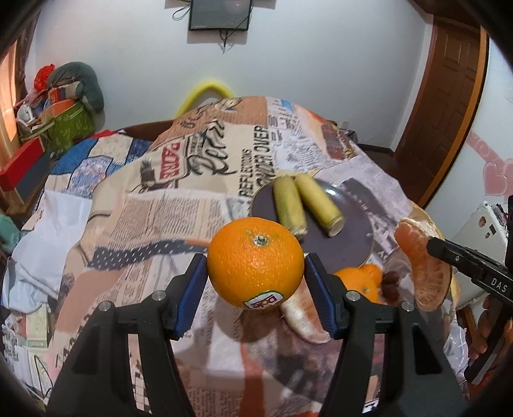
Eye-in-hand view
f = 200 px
<question>Would you say the whole orange at (255, 261) is wider than 140 mm? Yes or no?</question>
<answer>No.</answer>
<question>How much distance separates the camera from the dark round plate at (349, 248)?</question>
<answer>Close to 261 mm.</answer>
